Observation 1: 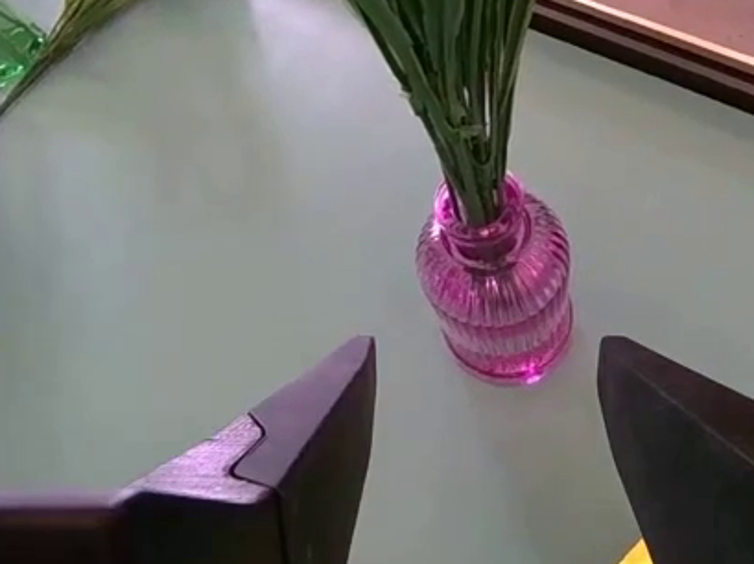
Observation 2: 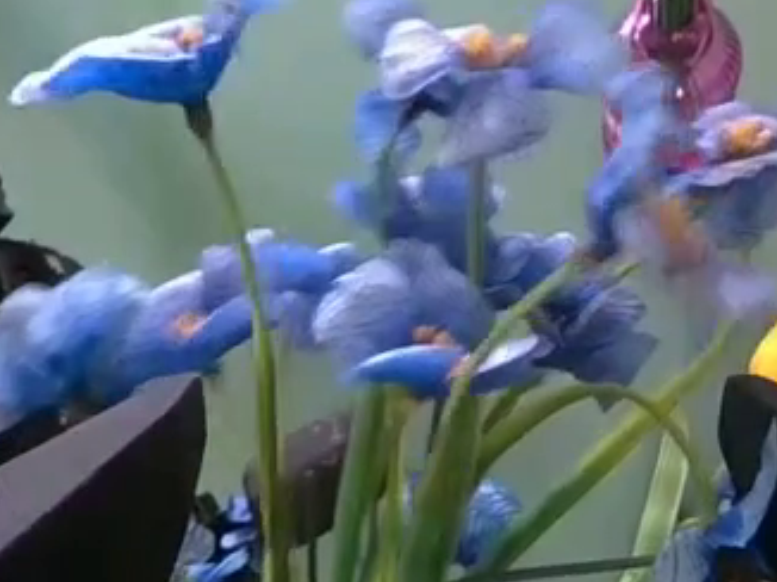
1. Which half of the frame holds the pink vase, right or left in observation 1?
Right
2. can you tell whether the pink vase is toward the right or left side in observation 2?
Right
